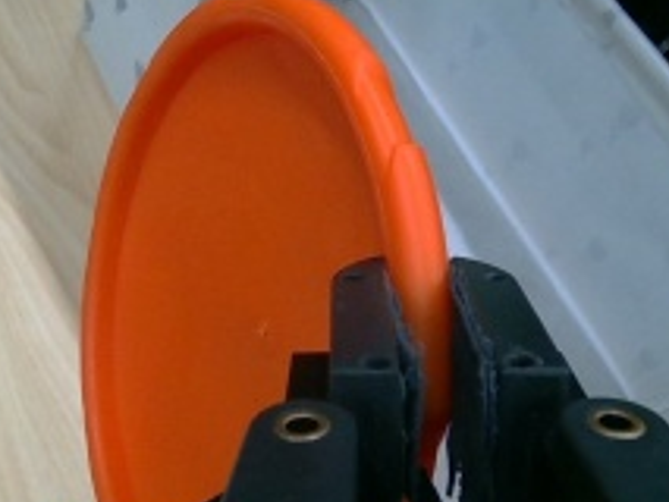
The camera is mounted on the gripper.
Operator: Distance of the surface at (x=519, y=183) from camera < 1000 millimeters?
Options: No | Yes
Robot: Yes
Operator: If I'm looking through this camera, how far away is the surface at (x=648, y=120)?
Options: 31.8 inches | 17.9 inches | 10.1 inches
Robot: 17.9 inches
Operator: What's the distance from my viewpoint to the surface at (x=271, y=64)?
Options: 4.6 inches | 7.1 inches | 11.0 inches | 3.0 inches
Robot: 7.1 inches
